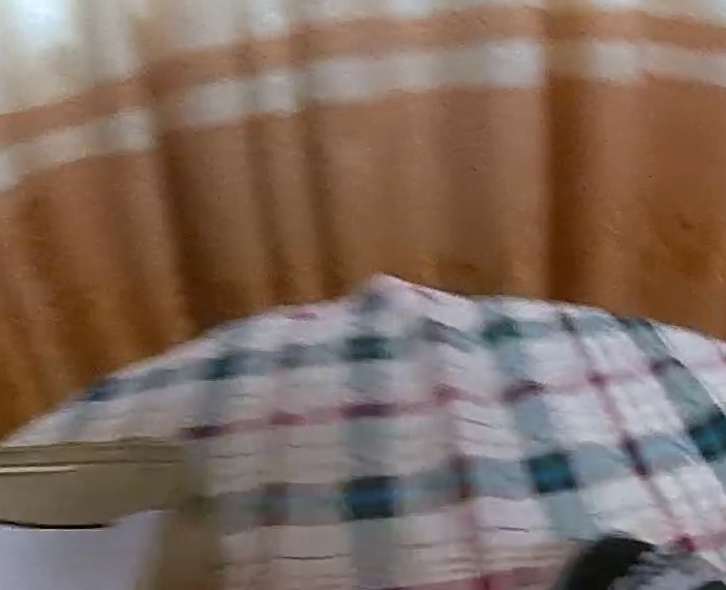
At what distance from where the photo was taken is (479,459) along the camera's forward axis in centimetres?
26.3

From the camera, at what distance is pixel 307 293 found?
567 millimetres

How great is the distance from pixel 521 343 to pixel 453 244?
21.5 cm

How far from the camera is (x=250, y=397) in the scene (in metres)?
0.32

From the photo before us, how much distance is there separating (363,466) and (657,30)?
1.648 feet

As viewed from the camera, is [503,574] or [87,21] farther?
[87,21]

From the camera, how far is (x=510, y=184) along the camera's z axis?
497 millimetres

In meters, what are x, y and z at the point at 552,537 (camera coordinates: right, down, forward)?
(0.073, 0.092, 0.223)

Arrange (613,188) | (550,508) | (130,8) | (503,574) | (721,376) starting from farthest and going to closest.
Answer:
1. (613,188)
2. (130,8)
3. (721,376)
4. (550,508)
5. (503,574)

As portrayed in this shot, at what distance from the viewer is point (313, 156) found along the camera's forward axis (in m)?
0.51

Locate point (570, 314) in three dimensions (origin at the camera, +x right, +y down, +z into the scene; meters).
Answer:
(0.121, 0.009, 0.360)

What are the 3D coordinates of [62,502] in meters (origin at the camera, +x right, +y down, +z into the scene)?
(-0.135, 0.082, 0.246)

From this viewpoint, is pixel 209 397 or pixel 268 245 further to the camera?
pixel 268 245

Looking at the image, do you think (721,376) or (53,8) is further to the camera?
(53,8)

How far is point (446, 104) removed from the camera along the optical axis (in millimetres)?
491

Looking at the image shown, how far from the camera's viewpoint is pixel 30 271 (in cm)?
52.6

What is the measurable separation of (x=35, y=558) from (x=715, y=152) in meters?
0.65

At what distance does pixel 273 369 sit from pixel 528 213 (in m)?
0.27

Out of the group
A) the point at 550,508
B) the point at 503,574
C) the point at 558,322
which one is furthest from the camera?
the point at 558,322

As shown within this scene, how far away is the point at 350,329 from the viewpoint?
37.0 centimetres

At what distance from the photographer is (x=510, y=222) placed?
20.14 inches

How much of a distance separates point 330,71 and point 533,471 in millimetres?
354

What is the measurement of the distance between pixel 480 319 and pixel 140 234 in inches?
12.96
